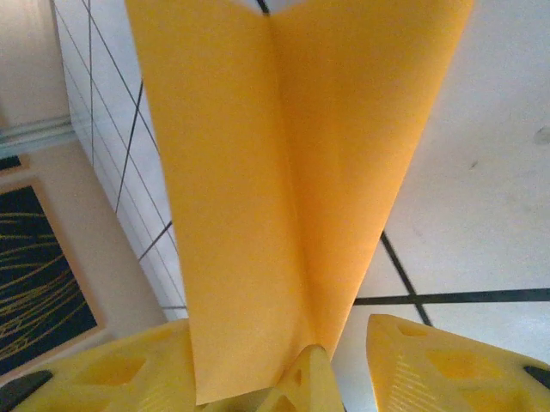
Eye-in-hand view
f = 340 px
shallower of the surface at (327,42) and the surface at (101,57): The surface at (327,42).
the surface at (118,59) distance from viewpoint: 11.8 inches.
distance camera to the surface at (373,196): 4.9 inches.
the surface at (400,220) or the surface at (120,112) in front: The surface at (400,220).
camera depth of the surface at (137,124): 12.8 inches.
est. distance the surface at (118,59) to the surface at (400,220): 11.4 inches.
